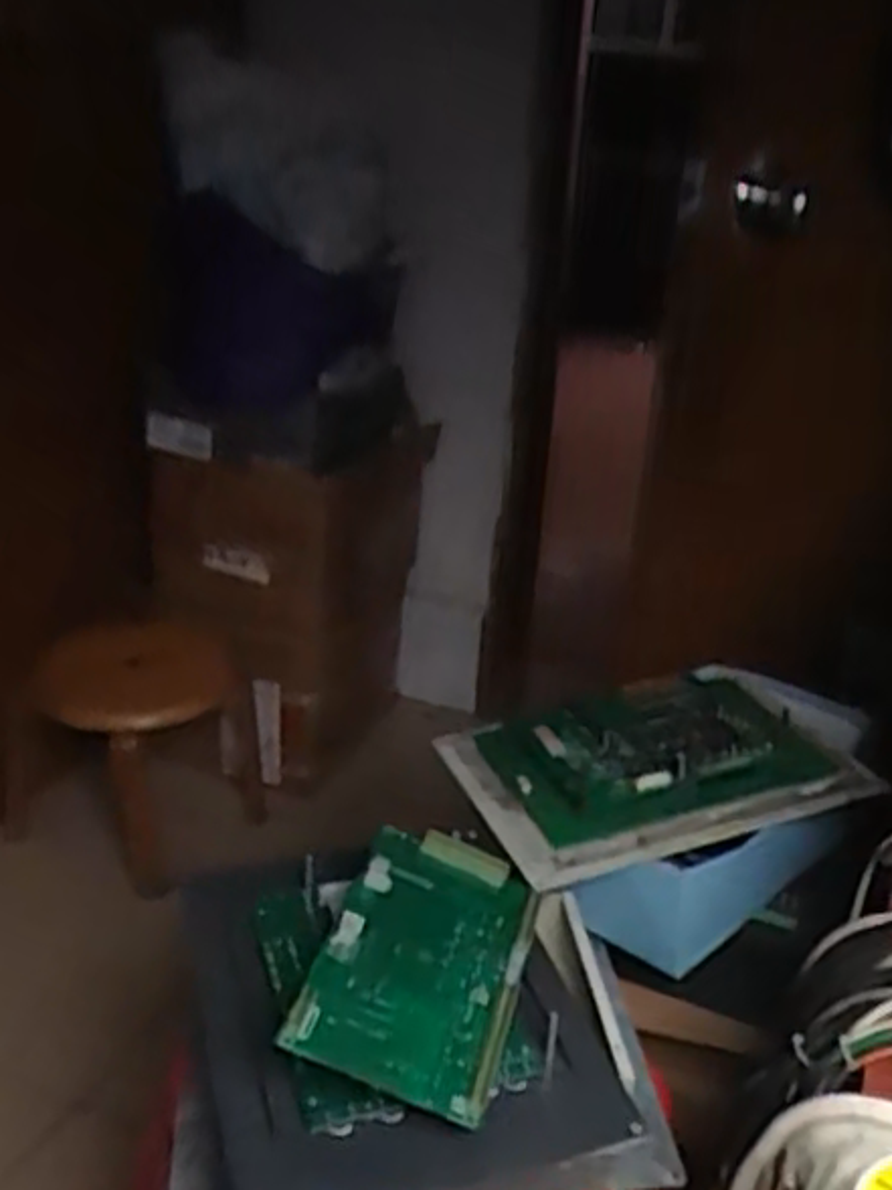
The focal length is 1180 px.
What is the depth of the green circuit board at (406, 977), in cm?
72.3
